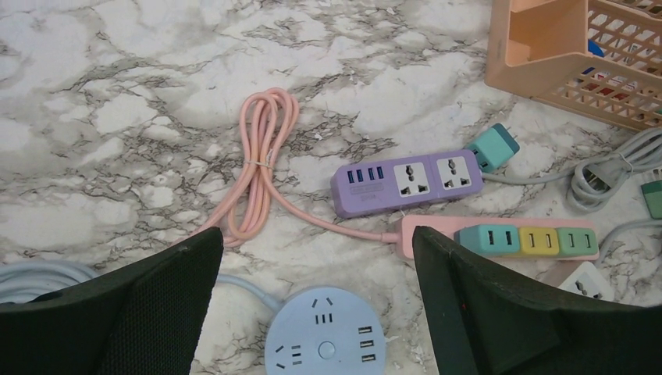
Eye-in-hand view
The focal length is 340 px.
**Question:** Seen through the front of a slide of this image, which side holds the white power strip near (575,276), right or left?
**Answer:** Right.

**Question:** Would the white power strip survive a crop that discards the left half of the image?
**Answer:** Yes.

